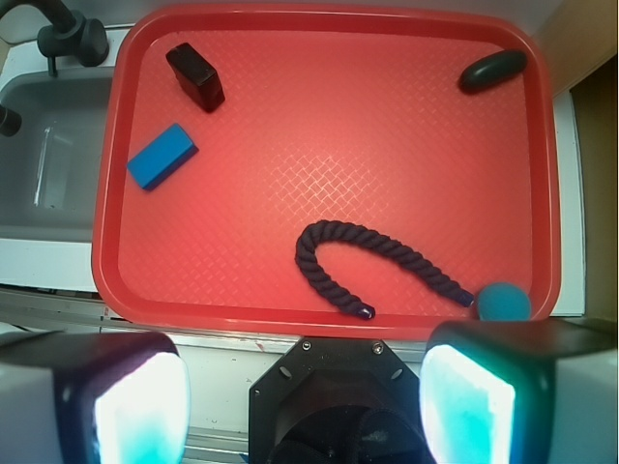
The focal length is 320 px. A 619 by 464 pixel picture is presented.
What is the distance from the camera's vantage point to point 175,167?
30.6 centimetres

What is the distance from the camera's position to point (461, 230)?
29.9 centimetres

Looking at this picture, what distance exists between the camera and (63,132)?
1.137 feet

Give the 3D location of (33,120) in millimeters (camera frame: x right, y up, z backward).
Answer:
(-307, 137, -348)

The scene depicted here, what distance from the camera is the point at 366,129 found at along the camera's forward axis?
0.310 meters

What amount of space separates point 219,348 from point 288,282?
0.095 meters

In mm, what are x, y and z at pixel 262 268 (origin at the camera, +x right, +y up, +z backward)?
(-29, -29, -298)

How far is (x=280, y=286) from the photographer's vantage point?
296 mm

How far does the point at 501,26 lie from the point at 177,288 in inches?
16.34

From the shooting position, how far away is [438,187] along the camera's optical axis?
30.3cm

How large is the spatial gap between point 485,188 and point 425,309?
132 mm

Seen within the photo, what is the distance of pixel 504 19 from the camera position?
30.2 centimetres

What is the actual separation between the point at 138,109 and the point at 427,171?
296mm

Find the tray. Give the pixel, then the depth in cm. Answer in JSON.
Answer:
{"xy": [319, 125], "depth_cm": 31.1}

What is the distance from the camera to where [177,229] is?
0.994 ft

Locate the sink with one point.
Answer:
(48, 164)
